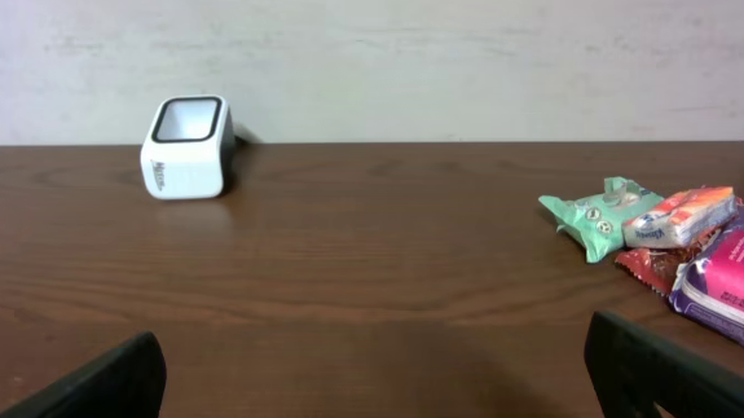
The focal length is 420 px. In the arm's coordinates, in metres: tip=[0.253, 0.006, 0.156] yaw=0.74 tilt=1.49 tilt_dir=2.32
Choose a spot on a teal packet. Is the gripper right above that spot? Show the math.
Teal packet: at (591, 216)
Going straight down, the gripper lands: below the picture
Error right in the picture ≈ 0.206 m
Error up in the picture ≈ 0.266 m
Picture right, in the arm's axes = (cos(yaw), sin(yaw)) = (cos(0.74), sin(0.74)) = (0.738, 0.674)
Picture up, in the arm's axes = (-sin(yaw), cos(yaw)) = (-0.674, 0.738)
Move = error right × picture right + error up × picture up = 0.206 × (0.738, 0.674) + 0.266 × (-0.674, 0.738) = (-0.027, 0.335) m
Goal = tip + move = (0.253, 0.006) + (-0.027, 0.335) = (0.226, 0.341) m
Distance to move = √((-0.027)² + 0.335²) = 0.336 m
Lined up (within 0.02 m)? 0.336 ≥ 0.02, so no
